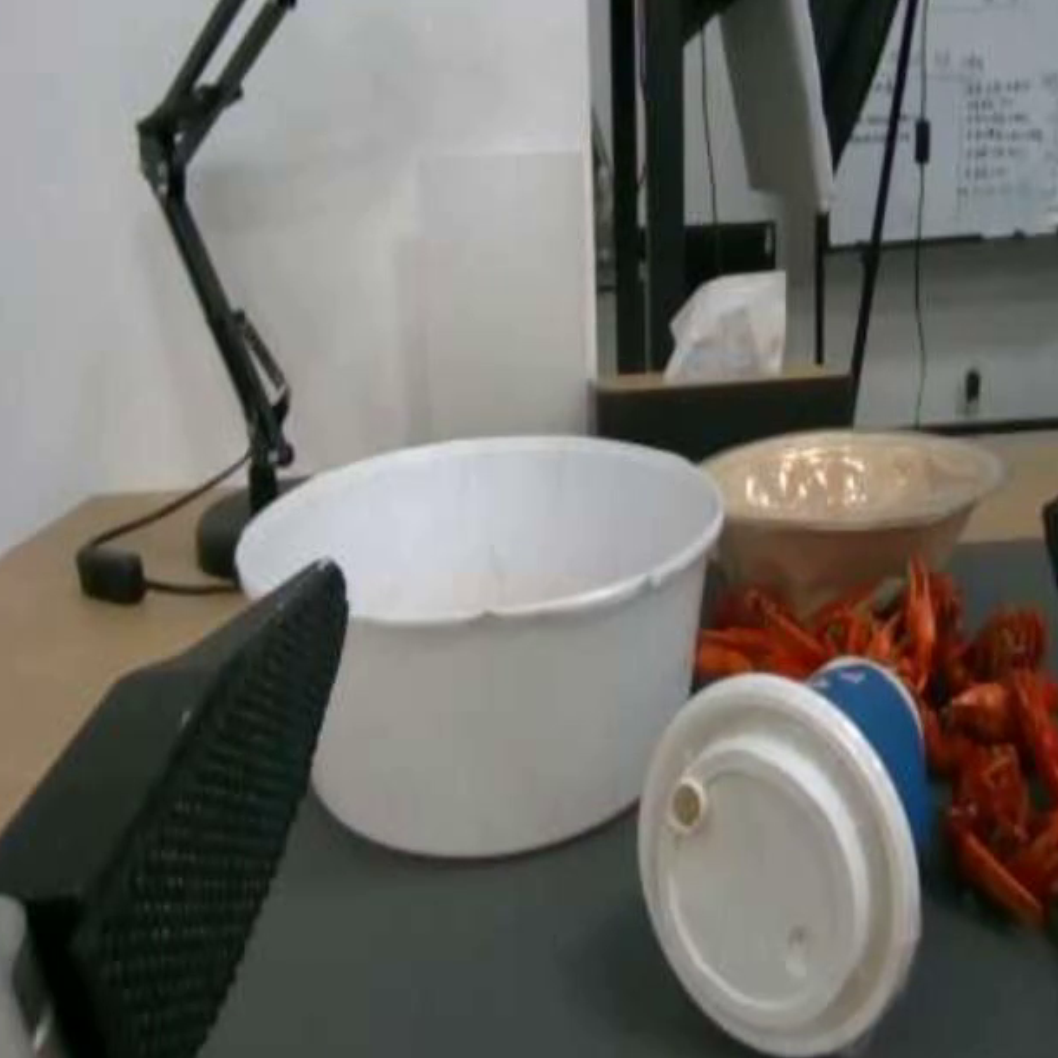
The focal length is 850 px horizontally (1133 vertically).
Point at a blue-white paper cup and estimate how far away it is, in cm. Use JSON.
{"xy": [784, 816], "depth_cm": 23.9}
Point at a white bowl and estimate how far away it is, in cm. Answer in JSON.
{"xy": [524, 573], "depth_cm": 50.2}
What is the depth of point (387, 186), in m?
0.784
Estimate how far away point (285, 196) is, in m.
0.781
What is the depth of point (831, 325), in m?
2.779
